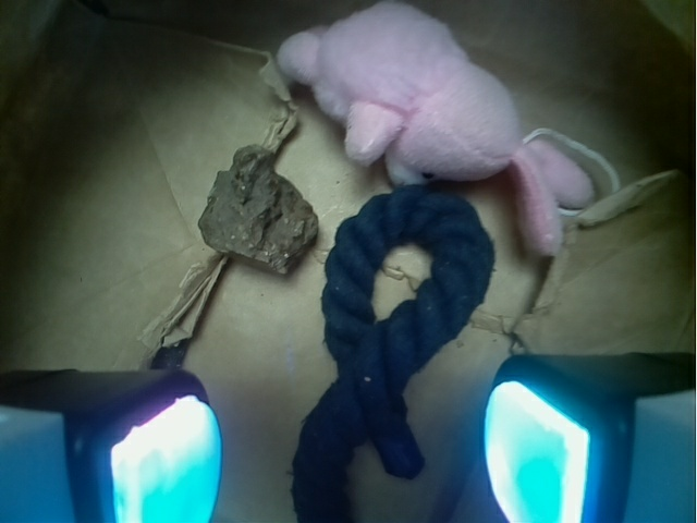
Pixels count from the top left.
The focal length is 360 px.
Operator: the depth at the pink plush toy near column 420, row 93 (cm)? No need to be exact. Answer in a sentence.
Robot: The depth of the pink plush toy near column 420, row 93 is 9 centimeters.
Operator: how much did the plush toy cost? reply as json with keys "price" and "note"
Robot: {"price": null, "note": "can't tell the price from the photo"}
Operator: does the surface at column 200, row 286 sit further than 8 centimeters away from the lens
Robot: Yep
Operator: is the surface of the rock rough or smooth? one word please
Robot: rough
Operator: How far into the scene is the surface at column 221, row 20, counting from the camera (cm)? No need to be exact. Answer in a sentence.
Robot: Measured from the camera, the surface at column 221, row 20 is 13 centimeters away.
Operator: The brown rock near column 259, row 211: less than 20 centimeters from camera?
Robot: Yep
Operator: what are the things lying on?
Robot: creased, torn brown paper or cardboard
